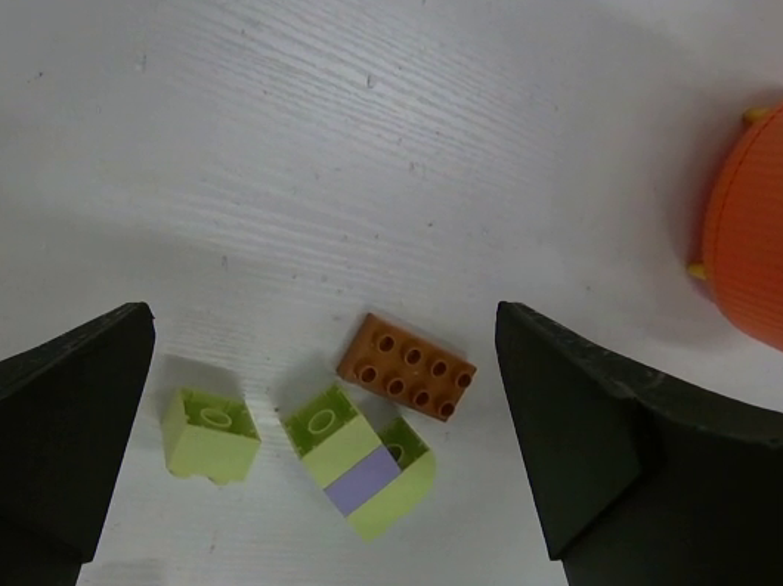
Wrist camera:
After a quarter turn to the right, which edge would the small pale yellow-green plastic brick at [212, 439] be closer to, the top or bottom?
Top.
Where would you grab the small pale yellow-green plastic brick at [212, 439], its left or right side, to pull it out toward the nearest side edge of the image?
Left.
